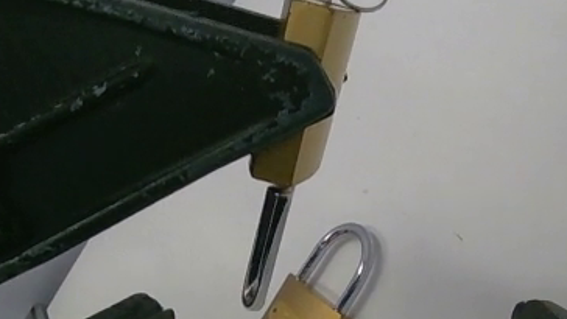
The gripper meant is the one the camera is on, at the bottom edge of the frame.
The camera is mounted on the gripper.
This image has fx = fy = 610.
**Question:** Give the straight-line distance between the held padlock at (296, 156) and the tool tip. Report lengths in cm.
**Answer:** About 4.0 cm

